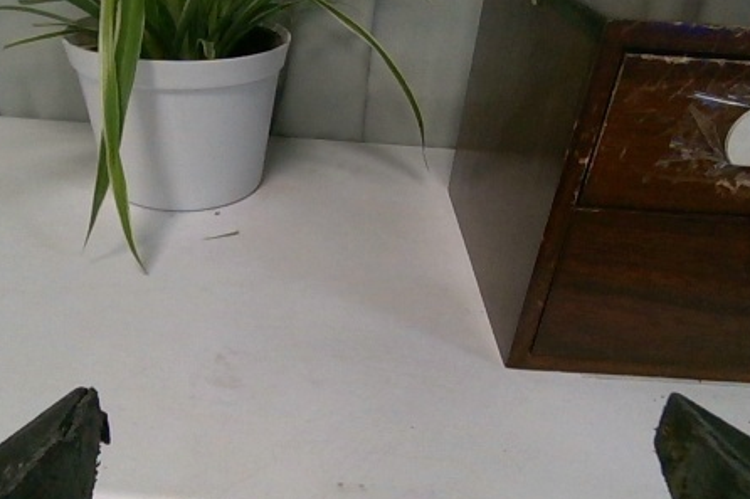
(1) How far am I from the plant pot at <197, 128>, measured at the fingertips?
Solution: My estimate: 44.5 centimetres.
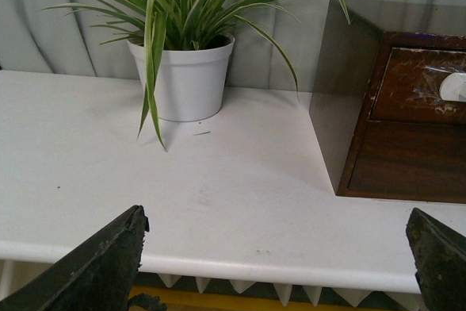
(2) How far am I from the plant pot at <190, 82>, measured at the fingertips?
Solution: My estimate: 44.5 centimetres.
